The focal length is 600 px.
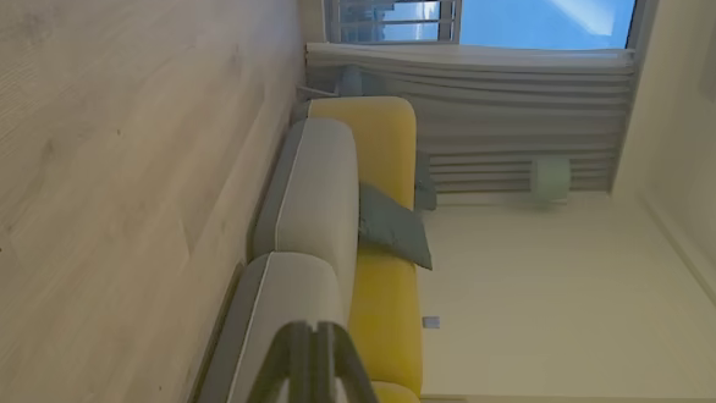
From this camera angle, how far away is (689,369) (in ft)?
9.73

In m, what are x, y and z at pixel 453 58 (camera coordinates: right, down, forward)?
(0.617, -0.937, 4.096)

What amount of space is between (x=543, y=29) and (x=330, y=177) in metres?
2.73

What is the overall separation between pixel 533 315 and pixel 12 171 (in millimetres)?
2968

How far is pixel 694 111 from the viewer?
4194 mm

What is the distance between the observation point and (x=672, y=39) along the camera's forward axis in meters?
4.09

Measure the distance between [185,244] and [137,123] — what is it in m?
0.39

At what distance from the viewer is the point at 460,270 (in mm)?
3682

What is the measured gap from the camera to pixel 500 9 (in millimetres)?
4452

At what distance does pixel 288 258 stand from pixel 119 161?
0.96 m

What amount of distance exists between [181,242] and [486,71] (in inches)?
119.51

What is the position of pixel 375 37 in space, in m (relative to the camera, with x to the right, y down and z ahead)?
(0.109, -1.157, 4.399)

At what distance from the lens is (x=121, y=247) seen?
113.9 cm

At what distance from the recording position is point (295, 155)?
2.72 m

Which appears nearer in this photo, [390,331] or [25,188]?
[25,188]

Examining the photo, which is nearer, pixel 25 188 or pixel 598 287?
pixel 25 188

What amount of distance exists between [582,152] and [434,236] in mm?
1259

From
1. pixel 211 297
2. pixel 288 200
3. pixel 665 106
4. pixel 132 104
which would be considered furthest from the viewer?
pixel 665 106

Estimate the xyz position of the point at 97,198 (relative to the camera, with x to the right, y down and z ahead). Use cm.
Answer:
(-47.2, -0.5, 105.5)

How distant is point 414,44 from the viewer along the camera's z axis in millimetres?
4193

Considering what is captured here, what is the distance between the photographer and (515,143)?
4317 millimetres

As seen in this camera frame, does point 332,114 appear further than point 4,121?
Yes

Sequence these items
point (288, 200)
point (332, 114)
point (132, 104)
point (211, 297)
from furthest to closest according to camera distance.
1. point (332, 114)
2. point (288, 200)
3. point (211, 297)
4. point (132, 104)
